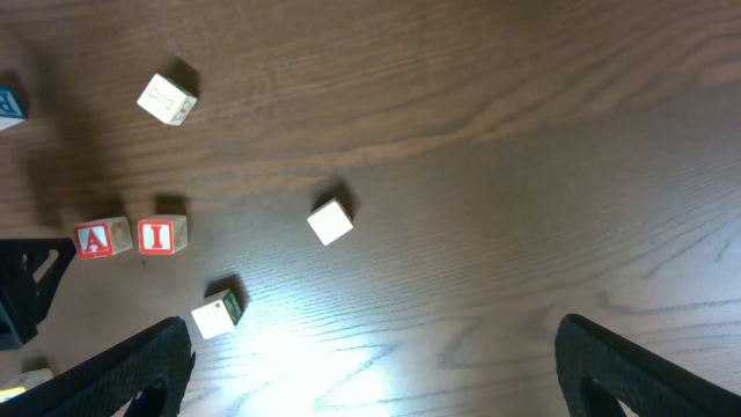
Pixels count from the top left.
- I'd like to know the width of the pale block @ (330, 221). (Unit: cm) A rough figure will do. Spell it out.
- three centimetres
